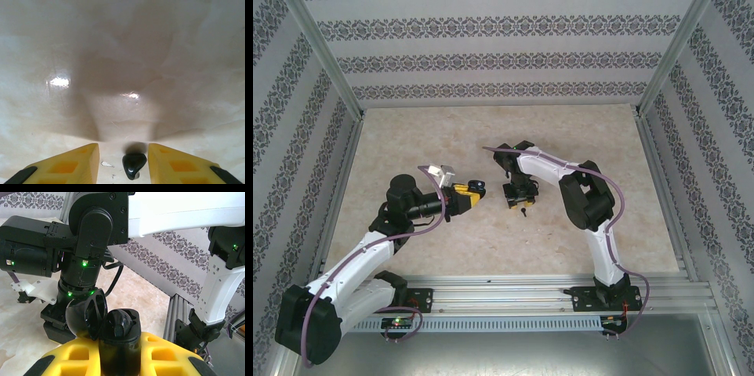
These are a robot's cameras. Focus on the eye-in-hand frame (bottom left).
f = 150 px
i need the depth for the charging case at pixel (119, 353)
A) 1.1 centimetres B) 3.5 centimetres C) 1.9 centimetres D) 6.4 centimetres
D)
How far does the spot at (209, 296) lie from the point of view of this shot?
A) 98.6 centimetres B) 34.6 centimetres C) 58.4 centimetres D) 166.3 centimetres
B)
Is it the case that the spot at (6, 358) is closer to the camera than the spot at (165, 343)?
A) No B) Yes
A)
